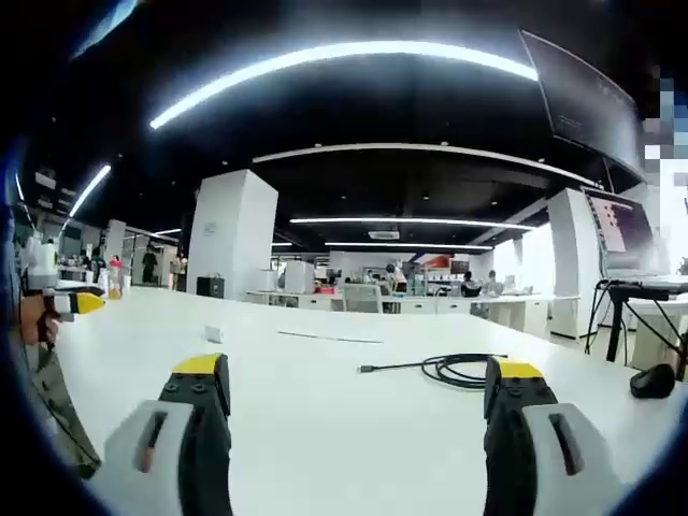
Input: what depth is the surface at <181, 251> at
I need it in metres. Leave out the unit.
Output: 3.042
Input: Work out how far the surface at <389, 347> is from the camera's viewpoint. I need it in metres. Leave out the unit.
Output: 0.497
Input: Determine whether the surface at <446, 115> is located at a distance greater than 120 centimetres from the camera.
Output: Yes
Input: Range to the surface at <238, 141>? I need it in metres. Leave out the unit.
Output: 2.507
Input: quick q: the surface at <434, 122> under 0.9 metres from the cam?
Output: No
